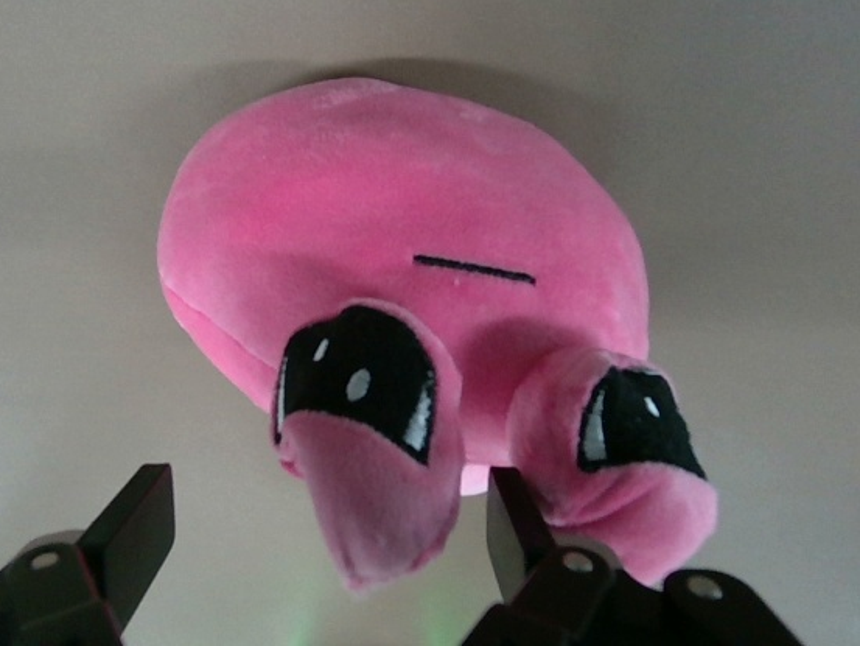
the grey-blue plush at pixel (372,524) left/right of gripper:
not found
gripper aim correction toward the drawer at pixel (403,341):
can't see any drawer
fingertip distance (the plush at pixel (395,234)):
77 mm
